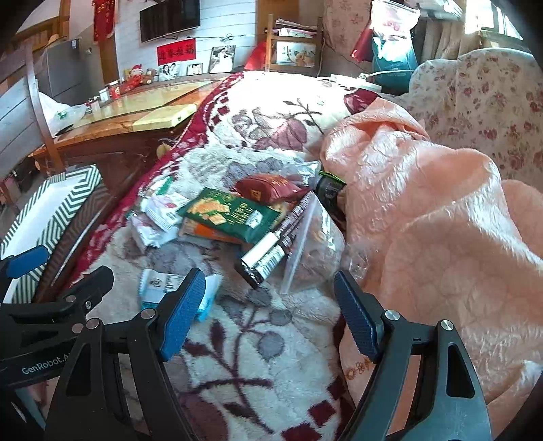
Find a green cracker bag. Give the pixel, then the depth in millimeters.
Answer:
(234, 212), 201 millimeters

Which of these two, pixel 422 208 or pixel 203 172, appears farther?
pixel 203 172

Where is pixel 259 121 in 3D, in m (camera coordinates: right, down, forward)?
(-0.021, -0.225, 0.428)

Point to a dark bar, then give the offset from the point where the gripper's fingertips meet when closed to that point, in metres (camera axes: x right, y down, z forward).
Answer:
[272, 251], offset (0.002, -0.012, 0.047)

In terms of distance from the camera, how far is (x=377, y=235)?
8.48 inches

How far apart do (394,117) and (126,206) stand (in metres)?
0.496

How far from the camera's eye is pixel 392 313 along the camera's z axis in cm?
6.9

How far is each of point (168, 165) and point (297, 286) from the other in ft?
1.062

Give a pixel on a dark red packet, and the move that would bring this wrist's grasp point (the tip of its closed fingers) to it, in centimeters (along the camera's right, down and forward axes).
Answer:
(268,188), offset (-0.1, -6.9, 7.4)

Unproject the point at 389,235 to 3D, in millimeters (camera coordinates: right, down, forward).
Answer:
(137, 16, 208)

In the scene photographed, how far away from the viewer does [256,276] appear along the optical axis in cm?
16.2

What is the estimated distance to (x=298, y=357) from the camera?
15.9 cm

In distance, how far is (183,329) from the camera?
77mm

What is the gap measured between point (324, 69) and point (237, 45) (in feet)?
3.003

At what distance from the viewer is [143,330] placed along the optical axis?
6.1cm

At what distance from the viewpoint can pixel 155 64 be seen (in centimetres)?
151.4

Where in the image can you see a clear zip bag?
(316, 251)

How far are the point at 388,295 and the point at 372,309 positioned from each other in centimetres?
11.4

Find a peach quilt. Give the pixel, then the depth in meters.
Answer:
(424,221), 0.147 meters

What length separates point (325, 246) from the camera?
0.193 meters

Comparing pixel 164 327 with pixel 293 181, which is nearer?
pixel 164 327
